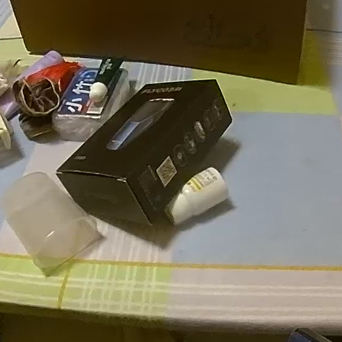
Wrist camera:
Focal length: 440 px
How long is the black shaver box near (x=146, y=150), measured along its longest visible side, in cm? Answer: ~14.2 cm
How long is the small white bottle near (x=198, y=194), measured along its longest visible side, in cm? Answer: ~4.9 cm
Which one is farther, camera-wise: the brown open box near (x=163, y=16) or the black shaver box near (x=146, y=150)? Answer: the brown open box
